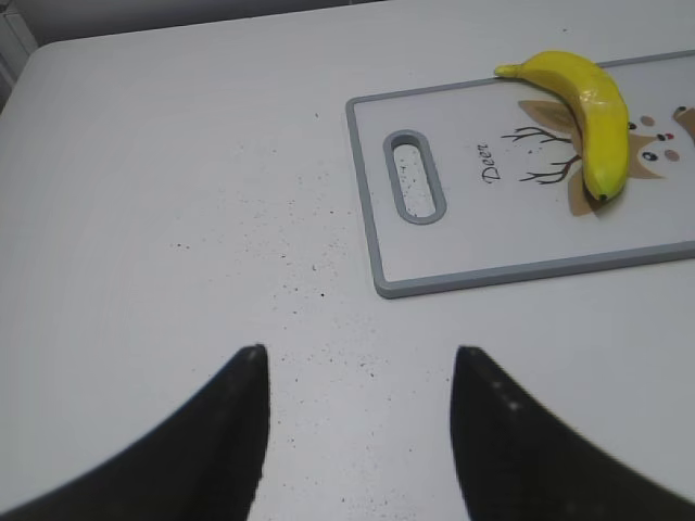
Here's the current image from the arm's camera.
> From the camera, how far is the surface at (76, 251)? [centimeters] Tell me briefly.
43.2 cm from the camera.
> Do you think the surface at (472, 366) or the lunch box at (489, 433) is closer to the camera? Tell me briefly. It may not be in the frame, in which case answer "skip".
skip
